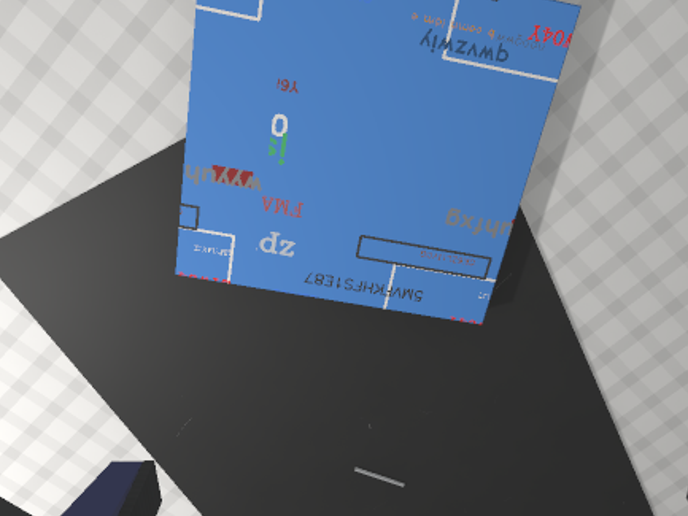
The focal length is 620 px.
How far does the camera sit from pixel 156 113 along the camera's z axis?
40.2 cm

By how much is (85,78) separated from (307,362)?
0.246m

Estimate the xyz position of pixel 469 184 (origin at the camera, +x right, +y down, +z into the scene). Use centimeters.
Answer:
(8.0, -4.6, 39.5)

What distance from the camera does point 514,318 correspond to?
45.7cm

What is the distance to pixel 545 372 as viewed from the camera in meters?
0.475

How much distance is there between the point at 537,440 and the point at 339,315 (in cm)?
19.9

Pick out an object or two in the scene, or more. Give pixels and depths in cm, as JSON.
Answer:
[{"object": "box", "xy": [364, 135], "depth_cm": 38.3}]

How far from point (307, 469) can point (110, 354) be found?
18.2 centimetres

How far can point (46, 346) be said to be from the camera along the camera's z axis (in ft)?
1.555

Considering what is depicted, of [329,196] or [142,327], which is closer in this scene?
[329,196]

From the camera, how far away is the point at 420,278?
0.422 m

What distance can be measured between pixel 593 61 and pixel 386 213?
0.160 m

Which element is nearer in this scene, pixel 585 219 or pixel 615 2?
pixel 615 2

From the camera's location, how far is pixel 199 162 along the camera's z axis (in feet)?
1.286

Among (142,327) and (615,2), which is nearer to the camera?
(615,2)

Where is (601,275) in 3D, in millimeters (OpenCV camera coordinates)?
(186, 13, 443)

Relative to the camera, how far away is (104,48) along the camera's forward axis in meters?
0.387

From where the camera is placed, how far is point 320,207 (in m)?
0.402
